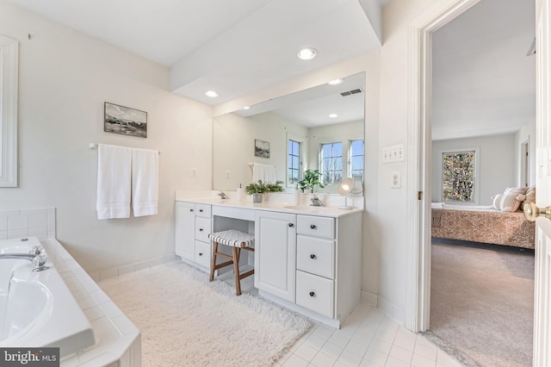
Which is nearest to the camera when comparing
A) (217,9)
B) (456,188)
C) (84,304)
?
(84,304)

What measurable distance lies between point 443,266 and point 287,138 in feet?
7.97

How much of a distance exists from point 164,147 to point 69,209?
1.05 meters

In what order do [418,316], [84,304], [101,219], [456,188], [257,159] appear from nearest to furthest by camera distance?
[84,304] → [418,316] → [101,219] → [257,159] → [456,188]

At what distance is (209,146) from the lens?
3.14 meters

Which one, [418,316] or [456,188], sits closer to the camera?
[418,316]

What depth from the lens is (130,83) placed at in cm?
243

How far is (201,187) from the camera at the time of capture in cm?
305

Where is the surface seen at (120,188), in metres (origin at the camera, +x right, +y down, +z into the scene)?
(-1.54, 0.05, 2.29)

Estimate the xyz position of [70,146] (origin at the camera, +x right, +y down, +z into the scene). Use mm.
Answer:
(-1817, -331, 2043)

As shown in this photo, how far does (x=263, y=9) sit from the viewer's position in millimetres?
1765

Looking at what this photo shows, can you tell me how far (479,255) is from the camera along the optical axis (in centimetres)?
324

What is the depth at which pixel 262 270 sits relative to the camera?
1.90 metres

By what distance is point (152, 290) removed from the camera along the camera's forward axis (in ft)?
6.70

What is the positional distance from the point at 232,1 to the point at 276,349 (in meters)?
2.39

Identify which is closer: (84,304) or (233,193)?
(84,304)

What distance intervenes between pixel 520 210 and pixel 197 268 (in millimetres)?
4613

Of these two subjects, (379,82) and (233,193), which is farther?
(233,193)

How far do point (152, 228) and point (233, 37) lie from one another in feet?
7.04

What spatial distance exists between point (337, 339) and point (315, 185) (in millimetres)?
1275

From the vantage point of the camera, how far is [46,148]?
6.32ft

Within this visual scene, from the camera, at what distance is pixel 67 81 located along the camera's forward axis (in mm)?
2035

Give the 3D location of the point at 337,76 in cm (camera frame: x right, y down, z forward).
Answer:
(55, -94, 203)
